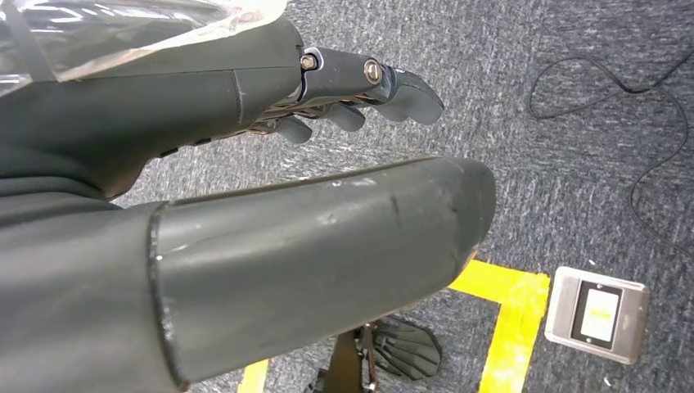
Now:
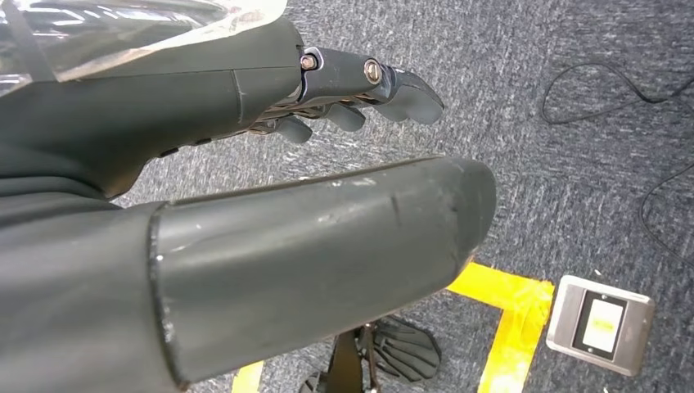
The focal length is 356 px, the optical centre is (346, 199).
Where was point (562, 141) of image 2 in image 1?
[550, 135]
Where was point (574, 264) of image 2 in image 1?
[568, 256]
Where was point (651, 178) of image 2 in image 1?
[638, 166]
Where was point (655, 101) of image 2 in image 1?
[638, 91]
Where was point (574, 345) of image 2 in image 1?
[572, 336]
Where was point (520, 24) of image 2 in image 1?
[504, 24]
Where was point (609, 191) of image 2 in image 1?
[598, 181]
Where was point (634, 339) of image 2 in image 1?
[631, 327]
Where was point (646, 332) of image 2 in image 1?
[642, 319]
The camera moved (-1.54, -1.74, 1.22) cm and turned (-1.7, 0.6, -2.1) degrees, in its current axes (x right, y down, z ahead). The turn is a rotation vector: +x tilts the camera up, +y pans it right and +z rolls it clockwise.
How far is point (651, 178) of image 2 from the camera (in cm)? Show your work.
In image 1: (638, 166)
Lens distortion: small
Corrected for the turn = (638, 166) rotated by (1.7, -0.6, 2.1) degrees = (634, 166)
Shift in x = 634 - 651 = -17 px
Pixels from centre = 634 - 346 = 288 px
Depth = (focal length * move right - pixels from centre * move ahead) / shift = (356 * (-1.54) - 288 * 1.22) / (-17) = (-548.24 - 351.36) / (-17) = -899.6 / (-17) = 52.9 cm
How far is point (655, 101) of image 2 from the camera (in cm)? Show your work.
In image 1: (638, 91)
Lens distortion: small
Corrected for the turn = (638, 91) rotated by (1.7, -0.6, 2.1) degrees = (638, 91)
Shift in x = 638 - 655 = -17 px
Pixels from centre = 638 - 346 = 292 px
Depth = (focal length * move right - pixels from centre * move ahead) / shift = (356 * (-1.54) - 292 * 1.22) / (-17) = (-548.24 - 356.24) / (-17) = -904.48 / (-17) = 53.2 cm
